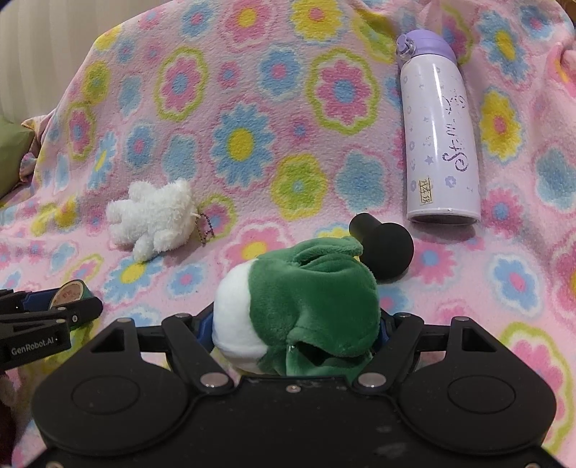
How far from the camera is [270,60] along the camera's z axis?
8.25 inches

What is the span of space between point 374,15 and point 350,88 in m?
0.103

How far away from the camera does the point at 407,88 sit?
0.195 meters

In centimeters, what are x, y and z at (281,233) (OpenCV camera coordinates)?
(-1.1, -0.5, 22.6)

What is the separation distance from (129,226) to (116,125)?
14.3 cm

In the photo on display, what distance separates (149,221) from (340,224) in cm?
16.4

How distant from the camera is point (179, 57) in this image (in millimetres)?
217

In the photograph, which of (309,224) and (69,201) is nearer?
(309,224)

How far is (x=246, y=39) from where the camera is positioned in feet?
0.671

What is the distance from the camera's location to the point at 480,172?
189 mm

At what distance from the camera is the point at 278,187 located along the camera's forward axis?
0.238 meters

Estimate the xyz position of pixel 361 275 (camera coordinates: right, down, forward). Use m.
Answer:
(0.025, 0.013, 0.098)

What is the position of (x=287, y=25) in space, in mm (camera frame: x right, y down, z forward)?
(-7, -203, 196)

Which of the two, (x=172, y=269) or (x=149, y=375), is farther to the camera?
(x=172, y=269)

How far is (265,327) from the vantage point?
93 mm

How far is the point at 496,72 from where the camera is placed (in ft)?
0.500

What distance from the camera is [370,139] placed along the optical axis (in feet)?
0.720

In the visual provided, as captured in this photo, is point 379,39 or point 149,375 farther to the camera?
point 379,39

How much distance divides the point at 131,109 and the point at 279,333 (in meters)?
0.300

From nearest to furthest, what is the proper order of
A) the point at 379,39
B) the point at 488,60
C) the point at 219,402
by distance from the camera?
the point at 219,402
the point at 488,60
the point at 379,39

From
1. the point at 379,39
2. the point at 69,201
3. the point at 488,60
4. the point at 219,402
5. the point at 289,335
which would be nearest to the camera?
the point at 219,402

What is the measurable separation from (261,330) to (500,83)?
26.7cm

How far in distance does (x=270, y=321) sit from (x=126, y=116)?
0.975ft
